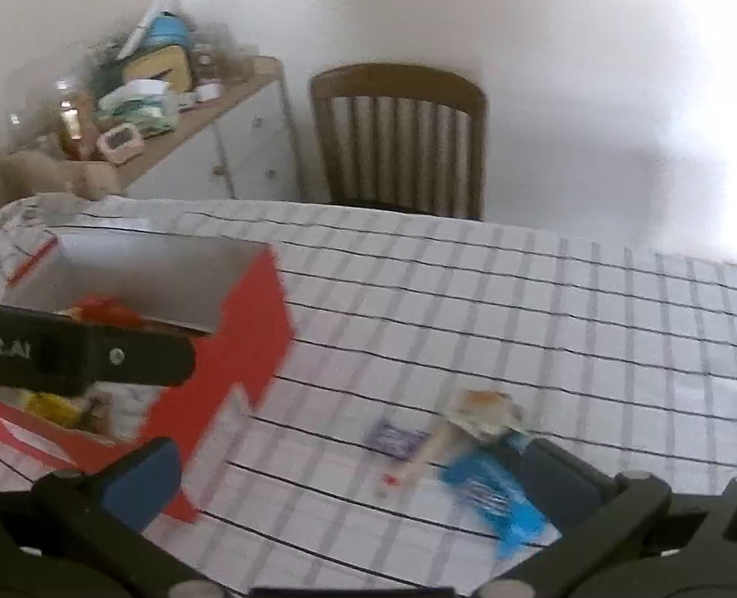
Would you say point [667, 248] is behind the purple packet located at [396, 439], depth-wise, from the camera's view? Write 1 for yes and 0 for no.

1

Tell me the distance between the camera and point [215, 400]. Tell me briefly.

In camera coordinates, point [215, 400] has a depth of 35.1 cm.

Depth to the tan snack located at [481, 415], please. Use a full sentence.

In camera coordinates, the tan snack located at [481, 415] has a depth of 34.9 cm.

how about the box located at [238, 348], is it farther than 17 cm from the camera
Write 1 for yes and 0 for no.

1

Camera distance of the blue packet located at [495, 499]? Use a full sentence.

The camera's distance to the blue packet located at [495, 499] comes out to 30.4 cm.

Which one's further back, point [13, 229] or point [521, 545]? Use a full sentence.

Of point [13, 229] and point [521, 545], the one with the larger depth is point [13, 229].

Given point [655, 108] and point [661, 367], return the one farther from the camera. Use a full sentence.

Of point [655, 108] and point [661, 367], the one farther from the camera is point [655, 108].

